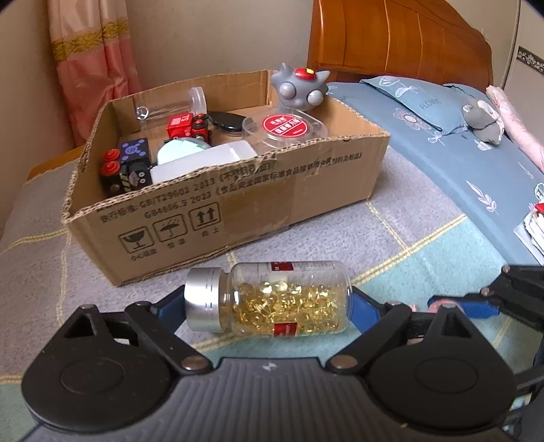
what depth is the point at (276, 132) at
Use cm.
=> approximately 21.7 centimeters
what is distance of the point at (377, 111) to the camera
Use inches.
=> approximately 28.5 inches
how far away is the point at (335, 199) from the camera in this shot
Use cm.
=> approximately 21.6 centimeters
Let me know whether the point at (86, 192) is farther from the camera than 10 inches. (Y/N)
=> N
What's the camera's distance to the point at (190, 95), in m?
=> approximately 0.292 meters
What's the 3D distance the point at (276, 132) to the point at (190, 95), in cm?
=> approximately 16.1 centimeters
